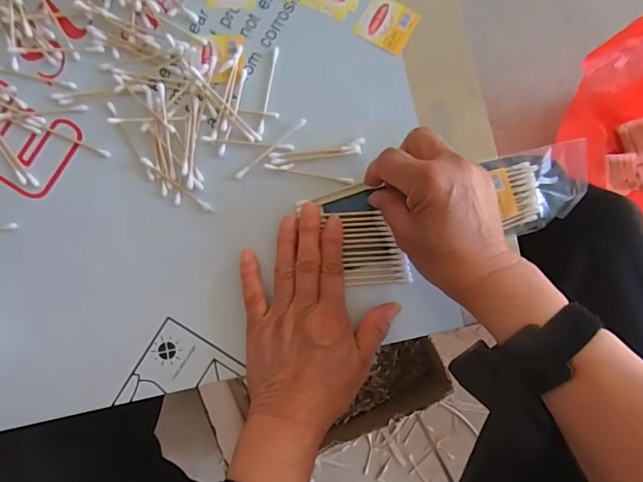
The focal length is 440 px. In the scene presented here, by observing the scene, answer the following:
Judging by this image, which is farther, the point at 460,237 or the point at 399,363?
the point at 399,363

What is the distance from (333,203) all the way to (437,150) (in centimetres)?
9.9

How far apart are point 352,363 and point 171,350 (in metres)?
0.15

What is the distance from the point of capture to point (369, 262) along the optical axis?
355mm

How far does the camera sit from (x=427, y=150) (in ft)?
0.98

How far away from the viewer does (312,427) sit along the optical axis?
0.994 feet

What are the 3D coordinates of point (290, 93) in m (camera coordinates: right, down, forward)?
(-0.025, -0.120, 0.371)

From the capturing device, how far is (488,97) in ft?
2.85

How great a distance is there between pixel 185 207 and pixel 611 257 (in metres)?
0.33

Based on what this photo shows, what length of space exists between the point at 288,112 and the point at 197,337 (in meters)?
0.20

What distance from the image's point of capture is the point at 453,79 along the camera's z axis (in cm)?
36.8

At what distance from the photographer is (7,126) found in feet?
1.23

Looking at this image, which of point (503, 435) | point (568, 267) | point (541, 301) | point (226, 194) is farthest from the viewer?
point (226, 194)

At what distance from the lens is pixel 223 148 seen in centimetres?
36.6

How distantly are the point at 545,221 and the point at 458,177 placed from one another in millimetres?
119

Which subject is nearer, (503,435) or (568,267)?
(503,435)

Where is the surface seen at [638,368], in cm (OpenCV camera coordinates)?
(16.7, 6.7, 22.3)

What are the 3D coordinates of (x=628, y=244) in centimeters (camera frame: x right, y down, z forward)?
(22.7, 0.3, 31.9)

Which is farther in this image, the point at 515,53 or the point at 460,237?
the point at 515,53

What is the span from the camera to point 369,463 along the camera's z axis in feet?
2.50

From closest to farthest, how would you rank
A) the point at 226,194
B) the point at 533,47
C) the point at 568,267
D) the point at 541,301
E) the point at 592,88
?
the point at 541,301, the point at 568,267, the point at 226,194, the point at 592,88, the point at 533,47

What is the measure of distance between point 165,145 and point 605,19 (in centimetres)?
86.0

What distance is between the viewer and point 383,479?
0.76 m
